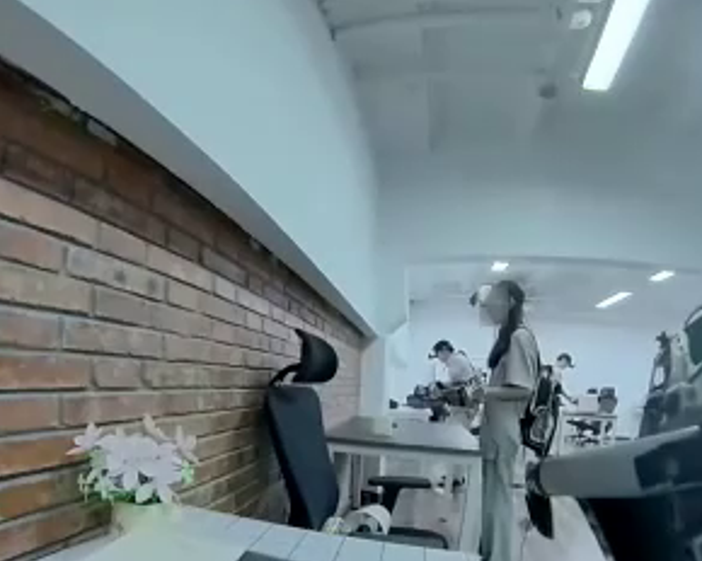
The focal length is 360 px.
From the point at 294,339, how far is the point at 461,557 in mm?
1091

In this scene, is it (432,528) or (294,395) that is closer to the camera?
(294,395)

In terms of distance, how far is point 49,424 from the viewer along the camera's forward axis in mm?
384

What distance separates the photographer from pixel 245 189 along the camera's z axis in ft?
2.671

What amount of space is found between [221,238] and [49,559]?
0.831 m

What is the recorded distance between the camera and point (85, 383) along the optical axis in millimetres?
468

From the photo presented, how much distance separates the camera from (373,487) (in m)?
1.309

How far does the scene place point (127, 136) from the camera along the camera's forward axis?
57.9cm

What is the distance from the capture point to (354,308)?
2.042 metres

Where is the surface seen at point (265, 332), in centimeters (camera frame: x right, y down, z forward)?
(-28.0, 16.4, 118.5)

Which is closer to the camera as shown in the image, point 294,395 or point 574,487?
point 574,487

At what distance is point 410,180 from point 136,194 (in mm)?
3038

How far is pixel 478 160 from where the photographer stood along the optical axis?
11.136ft

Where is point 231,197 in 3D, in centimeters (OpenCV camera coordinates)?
(-26.2, -19.8, 83.0)

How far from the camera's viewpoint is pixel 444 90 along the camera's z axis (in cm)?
297.1

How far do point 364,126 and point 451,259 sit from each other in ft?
4.170

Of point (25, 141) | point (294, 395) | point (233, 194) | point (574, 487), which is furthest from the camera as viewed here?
point (294, 395)

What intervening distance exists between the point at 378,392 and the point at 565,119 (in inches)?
117.88

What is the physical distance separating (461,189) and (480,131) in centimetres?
60.6

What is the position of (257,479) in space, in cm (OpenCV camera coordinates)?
(-28.4, 62.5, 101.1)

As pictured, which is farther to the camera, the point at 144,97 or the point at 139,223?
the point at 139,223

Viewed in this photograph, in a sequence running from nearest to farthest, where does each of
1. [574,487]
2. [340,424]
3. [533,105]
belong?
[574,487] → [340,424] → [533,105]

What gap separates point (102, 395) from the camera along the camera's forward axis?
497mm
